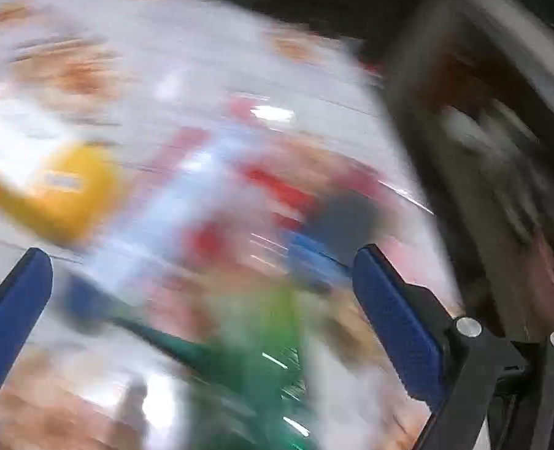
The estimated depth of the point at x=294, y=398 from the camera is 18.8 centimetres.
The estimated depth of the point at x=115, y=127 from the camera is 30.2 centimetres.
The point at x=13, y=441 is at a depth of 14.7 centimetres.
Checking the point at x=323, y=219 against the point at x=418, y=306, the farther from the camera turns out to be the point at x=323, y=219.
